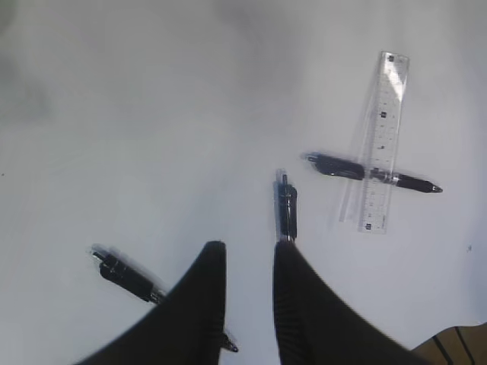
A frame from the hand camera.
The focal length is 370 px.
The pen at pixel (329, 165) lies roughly 21.4cm from the fingertips.
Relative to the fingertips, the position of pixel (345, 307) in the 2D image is lower.
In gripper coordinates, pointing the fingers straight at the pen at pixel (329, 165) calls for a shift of 6.9cm right and 3.8cm down.
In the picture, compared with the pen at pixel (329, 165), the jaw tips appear lower.
